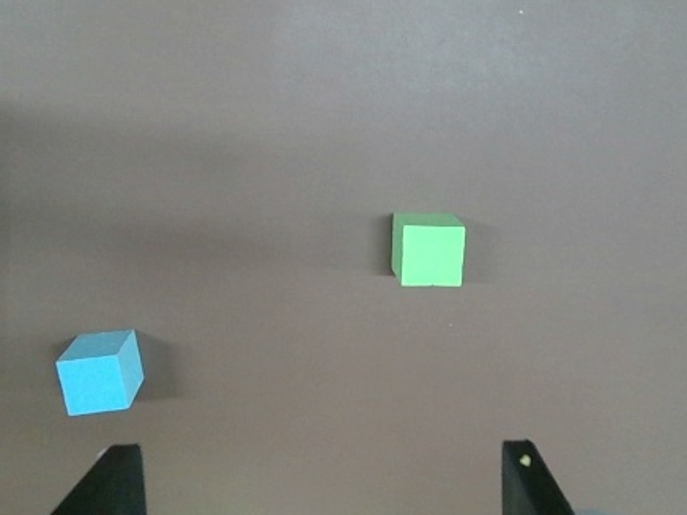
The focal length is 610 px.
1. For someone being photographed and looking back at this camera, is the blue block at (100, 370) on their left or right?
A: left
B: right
B: right
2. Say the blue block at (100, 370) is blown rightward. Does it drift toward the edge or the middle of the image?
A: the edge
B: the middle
B: the middle
